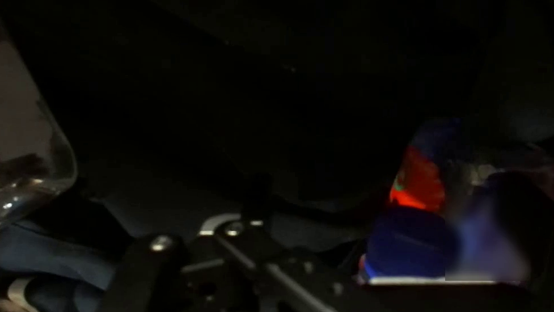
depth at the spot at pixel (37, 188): 16.7 cm
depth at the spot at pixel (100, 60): 17.0 cm
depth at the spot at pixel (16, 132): 16.5 cm
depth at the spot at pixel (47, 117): 17.5 cm
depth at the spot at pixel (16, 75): 16.8 cm
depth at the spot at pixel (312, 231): 17.7 cm
